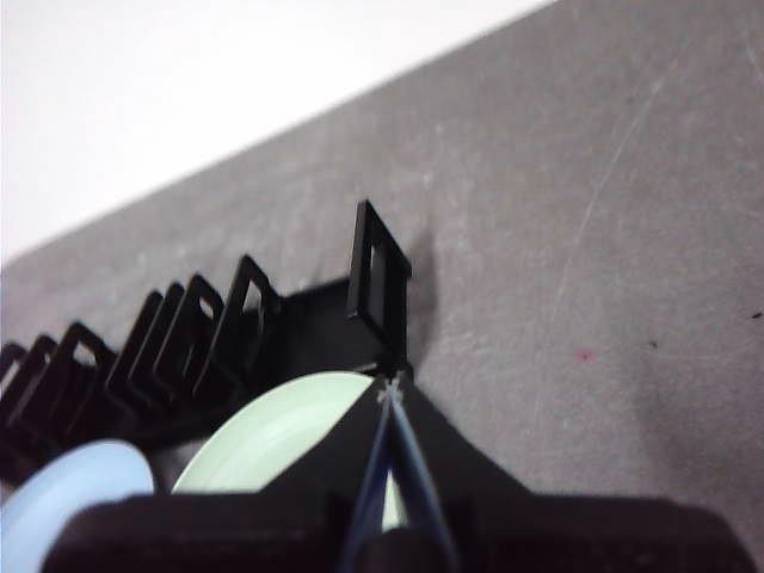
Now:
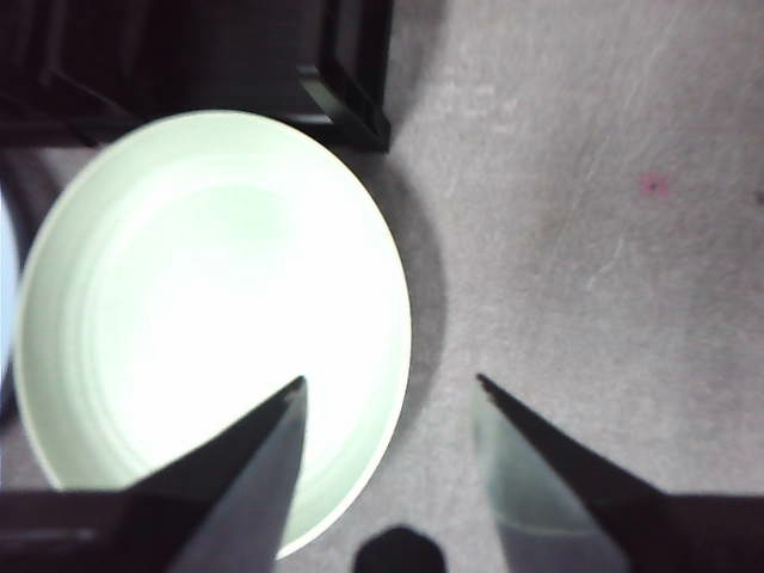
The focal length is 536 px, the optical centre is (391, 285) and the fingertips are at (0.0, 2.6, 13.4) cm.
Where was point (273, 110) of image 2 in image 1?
[340, 368]
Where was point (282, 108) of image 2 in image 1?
[345, 367]
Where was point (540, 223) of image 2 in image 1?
[520, 396]
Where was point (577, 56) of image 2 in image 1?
[517, 305]
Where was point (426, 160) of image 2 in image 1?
[439, 381]
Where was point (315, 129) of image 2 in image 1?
[367, 371]
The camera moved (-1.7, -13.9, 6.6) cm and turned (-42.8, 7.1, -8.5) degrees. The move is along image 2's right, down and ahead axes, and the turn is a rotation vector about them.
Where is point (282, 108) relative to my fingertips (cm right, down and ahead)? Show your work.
In image 1: (345, 367)
Lens distortion: small
Corrected for the turn = (345, 367) rotated by (42.8, -7.1, 8.5) degrees = (279, -97)
Parallax in y = -97 - 108 = -205 px
Pixels from centre = -97 - 285 = -382 px
Depth = (focal length * move down - pixels from centre * move ahead) / parallax = (536 * (-13.9) - (-382) * 6.6) / (-205) = (-7450.4 - (-2521.2)) / (-205) = -4929.2 / (-205) = 24.0 cm
Right of the camera = (x - centre x) * depth / focal length = (282 - 391) * 24.0 / 536 = -4.9 cm
Down from the camera = (y - centre y) * depth / focal length = (108 - 285) * 24.0 / 536 = -7.9 cm
From the fingertips = (right, down, depth) - fingertips = (-4.9, -7.9, 24.0) - (0.0, 2.6, 13.4) = (-4.9, -10.5, 10.6) cm
Is that point where the fingertips would close? no
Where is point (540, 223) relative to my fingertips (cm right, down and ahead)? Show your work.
In image 1: (520, 396)
Lens distortion: small
Corrected for the turn = (520, 396) rotated by (42.8, -7.1, 8.5) degrees = (474, -18)
Parallax in y = -18 - 223 = -241 px
Pixels from centre = -18 - 285 = -303 px
Depth = (focal length * move down - pixels from centre * move ahead) / parallax = (536 * (-13.9) - (-303) * 6.6) / (-241) = (-7450.4 - (-1999.8)) / (-241) = -5450.6 / (-241) = 22.6 cm
Right of the camera = (x - centre x) * depth / focal length = (540 - 391) * 22.6 / 536 = 6.3 cm
Down from the camera = (y - centre y) * depth / focal length = (223 - 285) * 22.6 / 536 = -2.6 cm
From the fingertips = (right, down, depth) - fingertips = (6.3, -2.6, 22.6) - (0.0, 2.6, 13.4) = (6.3, -5.2, 9.2) cm
Is that point where the fingertips would close? no
